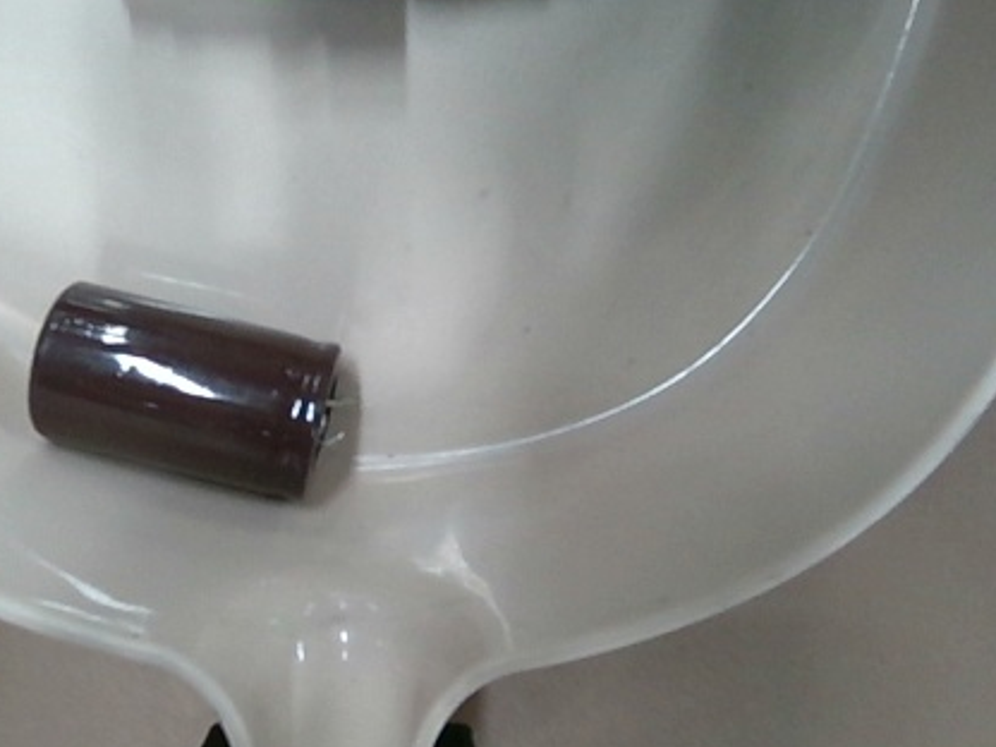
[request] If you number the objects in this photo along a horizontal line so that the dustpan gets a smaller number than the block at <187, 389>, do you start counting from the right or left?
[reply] right
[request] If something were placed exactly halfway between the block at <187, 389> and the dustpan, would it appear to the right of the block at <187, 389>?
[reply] yes
